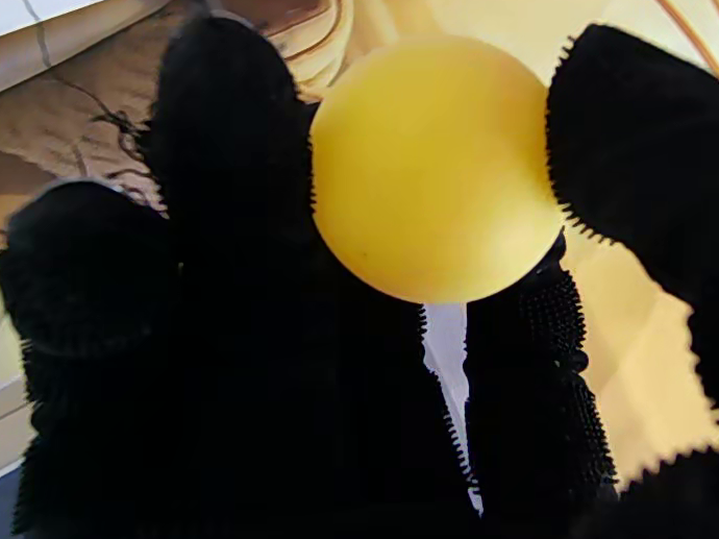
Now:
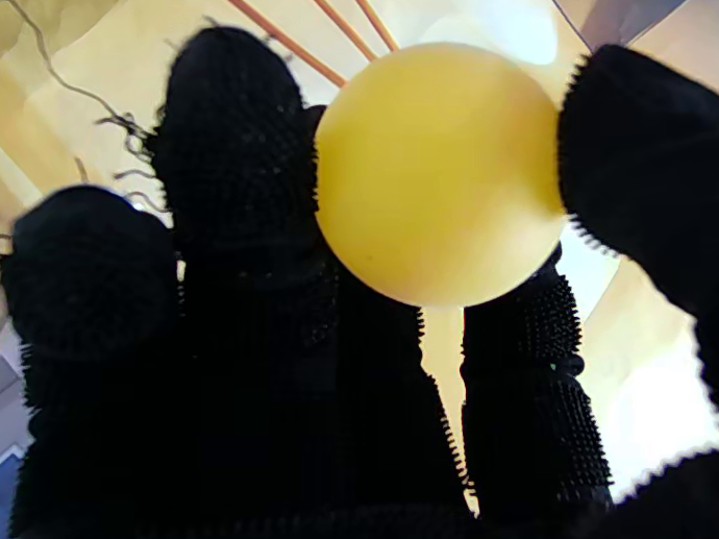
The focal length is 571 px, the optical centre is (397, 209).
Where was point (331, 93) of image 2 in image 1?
[675, 38]
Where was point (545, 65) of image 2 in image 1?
out of view
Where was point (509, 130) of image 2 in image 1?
moved
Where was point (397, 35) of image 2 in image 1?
out of view
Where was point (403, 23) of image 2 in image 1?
out of view
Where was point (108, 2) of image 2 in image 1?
out of view
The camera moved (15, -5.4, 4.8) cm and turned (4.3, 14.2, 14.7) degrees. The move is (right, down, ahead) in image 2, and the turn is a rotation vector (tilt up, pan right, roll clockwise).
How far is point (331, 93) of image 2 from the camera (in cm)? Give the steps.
In image 1: (675, 38)
Lens distortion: small
Corrected for the turn = (675, 38) rotated by (-4.3, -14.2, -14.7) degrees = (472, 53)
Shift in x = 472 - 331 = 141 px
Pixels from centre = 472 - 397 = 75 px
Depth = (focal length * move right - pixels from centre * move ahead) / shift = (571 * 15 - 75 * 4.8) / 141 = (8565 - 360) / 141 = 8205 / 141 = 58.2 cm
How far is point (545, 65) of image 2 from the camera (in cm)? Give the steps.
In image 1: out of view, so can't triangulate
Depth by eye ~ 72.4 cm
